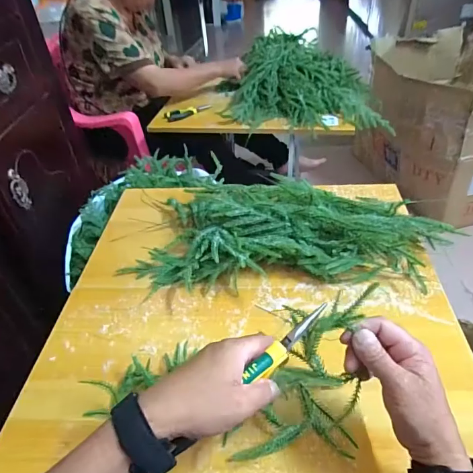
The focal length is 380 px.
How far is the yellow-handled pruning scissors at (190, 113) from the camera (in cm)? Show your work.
Edges: (164, 116), (211, 107)
Physical span across the line of sight: about 14.8 cm
Apparent span = sqrt((211 - 164)^2 + (116 - 107)^2) = 48 px
Depth = focal length * physical span / apparent span = 380 * 14.8 / 48 = 117.2 cm
